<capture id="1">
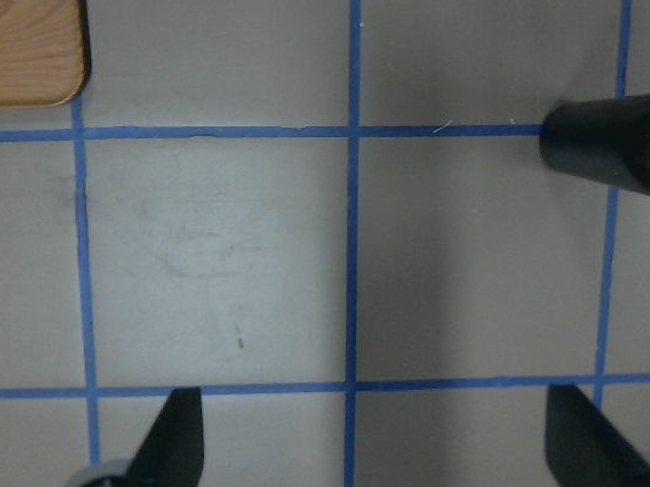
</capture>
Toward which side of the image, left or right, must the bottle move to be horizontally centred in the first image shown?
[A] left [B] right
A
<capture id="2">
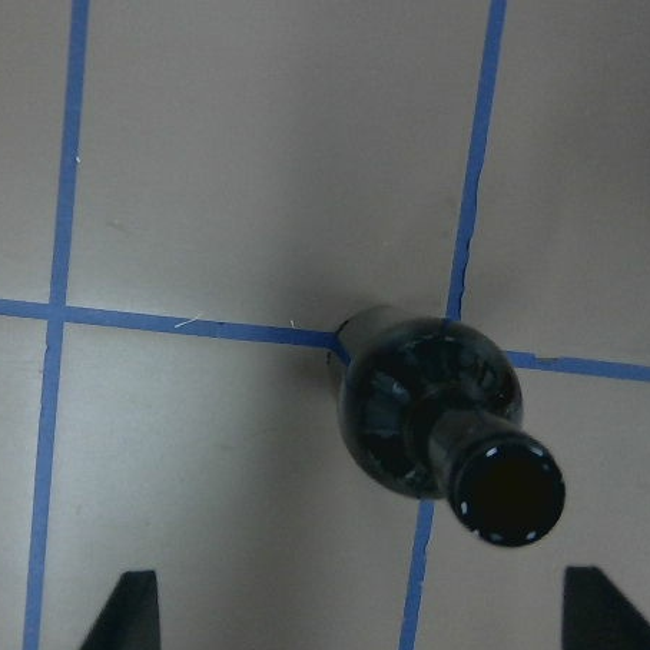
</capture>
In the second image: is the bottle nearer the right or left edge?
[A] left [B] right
B
